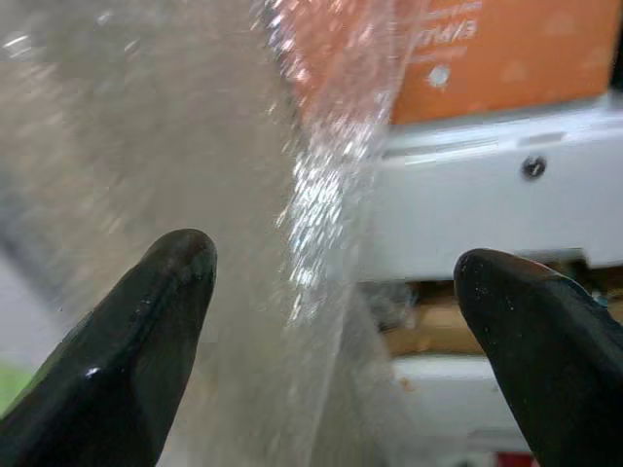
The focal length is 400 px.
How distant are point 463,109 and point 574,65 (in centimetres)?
8.9

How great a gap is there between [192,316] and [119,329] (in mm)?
24

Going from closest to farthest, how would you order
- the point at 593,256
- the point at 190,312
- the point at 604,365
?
the point at 604,365, the point at 190,312, the point at 593,256

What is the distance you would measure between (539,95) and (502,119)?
3.3cm

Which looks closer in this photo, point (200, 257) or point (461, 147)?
point (200, 257)

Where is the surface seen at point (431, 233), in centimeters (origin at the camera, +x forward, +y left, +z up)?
(39.2, -11.6, 0.0)

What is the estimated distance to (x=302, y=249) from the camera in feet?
0.79

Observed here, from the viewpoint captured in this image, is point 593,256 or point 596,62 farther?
point 593,256

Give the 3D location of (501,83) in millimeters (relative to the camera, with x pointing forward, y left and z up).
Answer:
(336, -160, 128)

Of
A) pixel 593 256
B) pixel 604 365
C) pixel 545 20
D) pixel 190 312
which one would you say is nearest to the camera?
pixel 604 365

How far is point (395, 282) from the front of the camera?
42.6 cm

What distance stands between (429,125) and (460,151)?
3.7cm

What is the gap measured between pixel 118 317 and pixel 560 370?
0.237ft

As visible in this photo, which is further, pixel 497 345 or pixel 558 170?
pixel 558 170

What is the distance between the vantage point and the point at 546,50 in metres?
0.32

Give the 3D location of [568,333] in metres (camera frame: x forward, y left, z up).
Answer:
(0.063, -0.041, -0.016)

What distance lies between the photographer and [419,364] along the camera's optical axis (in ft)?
1.54

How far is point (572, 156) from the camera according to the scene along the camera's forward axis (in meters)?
0.34

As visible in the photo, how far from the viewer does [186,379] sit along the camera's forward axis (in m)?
0.09

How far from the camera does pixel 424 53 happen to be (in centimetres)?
32.9

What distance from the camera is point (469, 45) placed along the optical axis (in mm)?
323

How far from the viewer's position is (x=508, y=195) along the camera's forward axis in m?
0.36

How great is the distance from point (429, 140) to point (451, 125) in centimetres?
2.3
